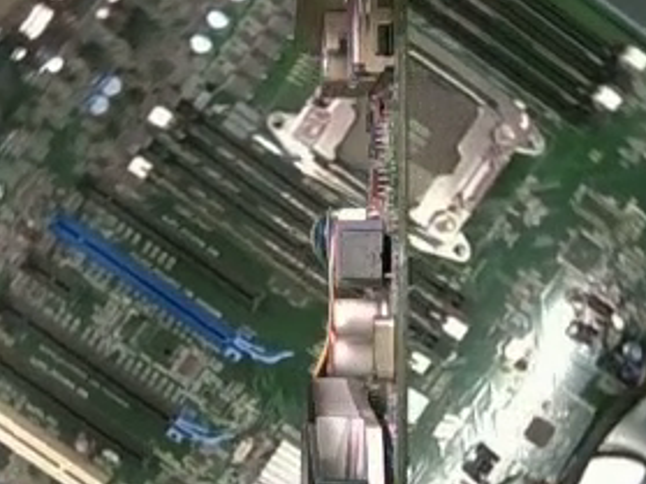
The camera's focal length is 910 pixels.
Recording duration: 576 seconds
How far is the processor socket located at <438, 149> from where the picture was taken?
Approximately 0.389m.
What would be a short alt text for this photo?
Close-up of computer circuit boards
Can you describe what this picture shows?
A close view of a green circuit board with slots and a metal-framed socket, with another board seen edge-on standing upright in front of it.
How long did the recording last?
576 seconds
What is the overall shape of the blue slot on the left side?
Long and narrow
